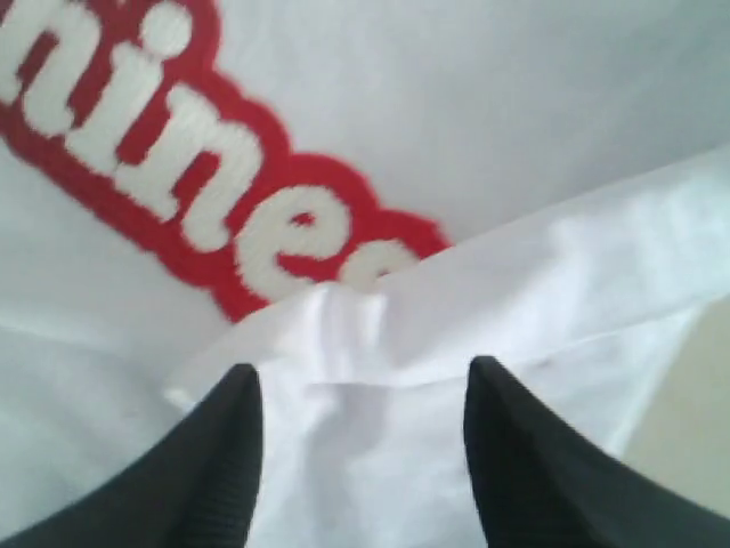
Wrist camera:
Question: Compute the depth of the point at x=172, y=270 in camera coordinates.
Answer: 209 mm

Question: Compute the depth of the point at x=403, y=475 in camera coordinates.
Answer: 208 mm

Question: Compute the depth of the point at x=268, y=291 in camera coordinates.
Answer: 206 mm

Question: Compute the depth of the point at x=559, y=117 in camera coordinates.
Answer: 200 mm

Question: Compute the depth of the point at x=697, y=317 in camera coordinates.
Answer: 201 mm

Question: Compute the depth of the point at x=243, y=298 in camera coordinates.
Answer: 207 mm

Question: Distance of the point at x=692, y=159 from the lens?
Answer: 198 mm

